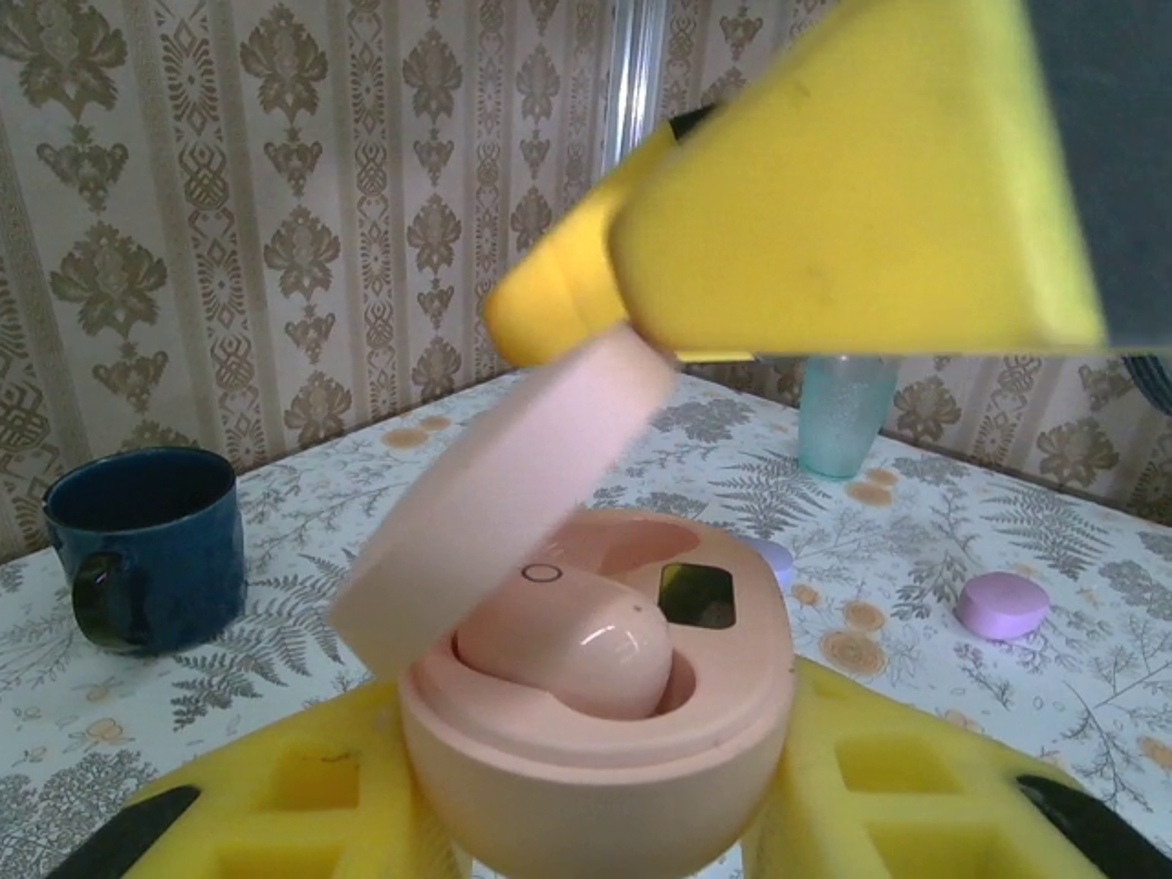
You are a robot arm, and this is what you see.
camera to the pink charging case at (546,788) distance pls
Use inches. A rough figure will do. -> 2 inches
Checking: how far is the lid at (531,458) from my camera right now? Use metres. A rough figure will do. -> 0.06 metres
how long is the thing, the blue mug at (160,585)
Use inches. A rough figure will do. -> 5 inches
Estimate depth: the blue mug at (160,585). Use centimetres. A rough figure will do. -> 36 centimetres
